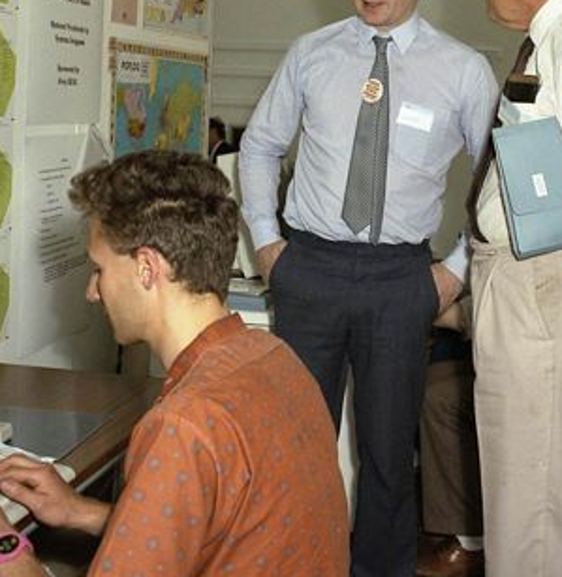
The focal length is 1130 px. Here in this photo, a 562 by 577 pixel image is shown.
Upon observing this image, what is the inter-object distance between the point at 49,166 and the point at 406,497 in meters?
1.21

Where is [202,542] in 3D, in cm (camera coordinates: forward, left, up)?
(121, 8, -26)

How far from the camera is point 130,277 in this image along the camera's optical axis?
140 centimetres

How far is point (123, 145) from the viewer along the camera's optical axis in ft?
10.9

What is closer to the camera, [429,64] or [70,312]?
[429,64]

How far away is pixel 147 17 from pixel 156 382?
1.43 meters

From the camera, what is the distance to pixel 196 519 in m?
1.18

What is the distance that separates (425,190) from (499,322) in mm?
660

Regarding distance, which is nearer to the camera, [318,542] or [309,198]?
[318,542]

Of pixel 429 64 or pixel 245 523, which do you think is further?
pixel 429 64

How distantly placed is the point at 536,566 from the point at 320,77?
4.11ft

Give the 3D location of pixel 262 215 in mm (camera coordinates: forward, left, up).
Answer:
(2849, 47, 184)

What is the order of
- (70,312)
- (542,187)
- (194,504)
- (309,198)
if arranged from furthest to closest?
(70,312) > (309,198) > (542,187) > (194,504)

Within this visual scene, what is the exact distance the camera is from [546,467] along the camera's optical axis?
2.05 m

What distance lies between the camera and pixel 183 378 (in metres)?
1.29

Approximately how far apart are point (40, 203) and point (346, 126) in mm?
806

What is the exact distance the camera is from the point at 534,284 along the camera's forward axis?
2.02 m

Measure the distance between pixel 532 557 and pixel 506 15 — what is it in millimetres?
1007

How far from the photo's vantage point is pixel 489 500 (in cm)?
212

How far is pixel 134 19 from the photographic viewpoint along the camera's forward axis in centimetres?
331

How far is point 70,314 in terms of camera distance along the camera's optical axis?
3.17 meters

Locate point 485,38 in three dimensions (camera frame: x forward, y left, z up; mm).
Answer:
(8410, -1551, 1889)

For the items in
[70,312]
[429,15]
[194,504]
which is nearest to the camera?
[194,504]
